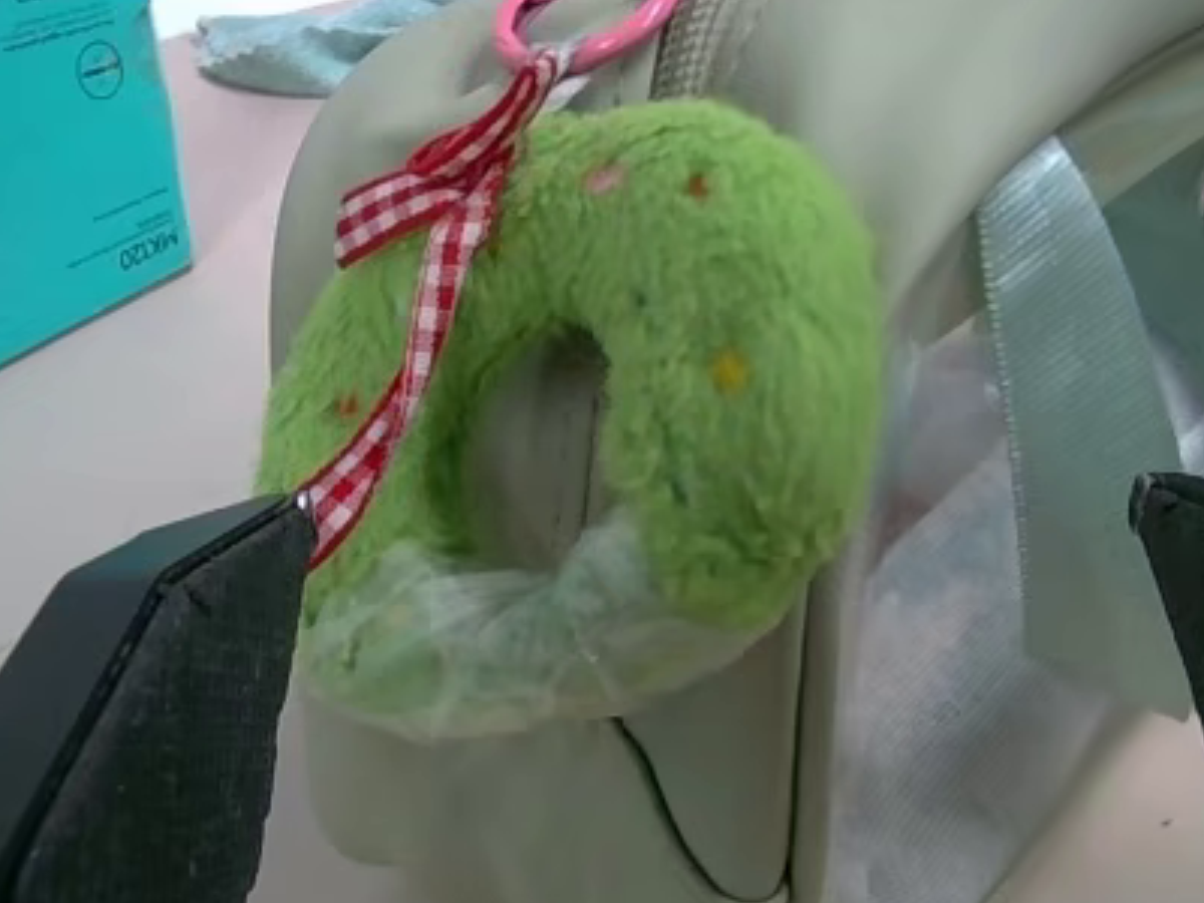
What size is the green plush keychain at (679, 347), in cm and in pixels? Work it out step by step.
True span: about 6.6 cm
Opposite edges: (497, 728), (781, 137)
Apparent span = sqrt((781 - 497)^2 + (728 - 137)^2) = 656 px
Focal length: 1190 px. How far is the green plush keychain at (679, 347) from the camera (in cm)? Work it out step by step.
Distance from the camera = focal length * true span / apparent span = 1190 * 6.6 / 656 = 12.0 cm
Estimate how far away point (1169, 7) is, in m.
0.147
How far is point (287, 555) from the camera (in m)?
0.099
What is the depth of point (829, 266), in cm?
10.7
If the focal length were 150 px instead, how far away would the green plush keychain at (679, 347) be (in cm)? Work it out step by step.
Distance from the camera = focal length * true span / apparent span = 150 * 6.6 / 656 = 1.5 cm
